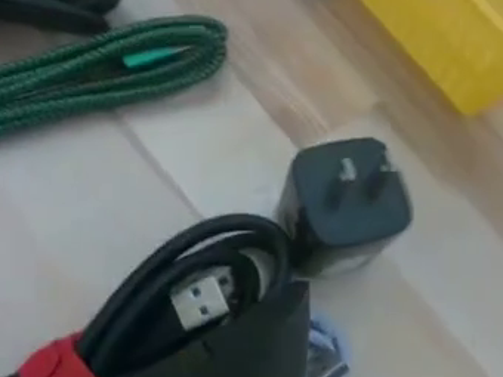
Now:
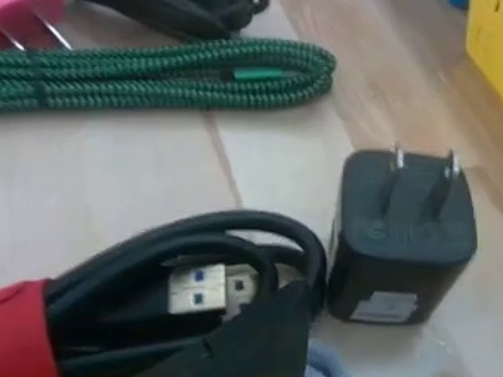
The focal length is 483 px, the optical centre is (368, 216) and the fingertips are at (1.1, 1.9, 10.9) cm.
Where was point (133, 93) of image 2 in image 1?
[28, 114]
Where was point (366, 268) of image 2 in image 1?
[330, 249]
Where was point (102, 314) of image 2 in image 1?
[133, 350]
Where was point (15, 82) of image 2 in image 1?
out of view
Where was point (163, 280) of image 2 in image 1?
[168, 305]
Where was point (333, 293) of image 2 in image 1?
[299, 260]
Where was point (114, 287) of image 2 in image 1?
[137, 329]
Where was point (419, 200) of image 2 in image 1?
[360, 186]
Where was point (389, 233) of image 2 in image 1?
[345, 222]
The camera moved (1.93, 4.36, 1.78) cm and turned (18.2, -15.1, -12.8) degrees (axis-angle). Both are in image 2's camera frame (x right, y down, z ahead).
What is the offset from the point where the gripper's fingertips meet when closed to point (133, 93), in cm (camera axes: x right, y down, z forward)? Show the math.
In image 1: (28, 114)
Lens distortion: small
Corrected for the turn = (28, 114) rotated by (-18.2, 15.1, 12.8) degrees = (208, 223)
Shift in y = 223 − 93 = 130 px
Pixels from centre = 223 − 216 = 7 px
Depth = (focal length × move down − pixels from centre × move ahead) / shift = (483 × 4.36 − 7 × 1.78) / 130 = (2105.88 − 12.46) / 130 = 2093.42 / 130 = 16.1 cm
Right of the camera = (x − centre x) × depth / focal length = (133 − 368) × 16.1 / 483 = -7.8 cm
Down from the camera = (y − centre y) × depth / focal length = (93 − 216) × 16.1 / 483 = -4.1 cm
From the fingertips = (right, down, depth) − fingertips = (-7.8, -4.1, 16.1) − (1.1, 1.9, 10.9) = (-8.9, -6.0, 5.2) cm
Between the fingers? no
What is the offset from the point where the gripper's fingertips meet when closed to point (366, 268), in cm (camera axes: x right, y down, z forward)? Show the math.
In image 1: (330, 249)
Lens distortion: small
Corrected for the turn = (330, 249) rotated by (-18.2, 15.1, 12.8) degrees = (435, 418)
Shift in y = 418 − 268 = 150 px
Pixels from centre = 418 − 216 = 202 px
Depth = (focal length × move down − pixels from centre × move ahead) / shift = (483 × 4.36 − 202 × 1.78) / 150 = (2105.88 − 359.56) / 150 = 1746.32 / 150 = 11.6 cm
Right of the camera = (x − centre x) × depth / focal length = (366 − 368) × 11.6 / 483 = 0.0 cm
Down from the camera = (y − centre y) × depth / focal length = (268 − 216) × 11.6 / 483 = 1.2 cm
From the fingertips = (right, down, depth) − fingertips = (0.0, 1.2, 11.6) − (1.1, 1.9, 10.9) = (-1.1, -0.7, 0.7) cm
Between the fingers? maybe
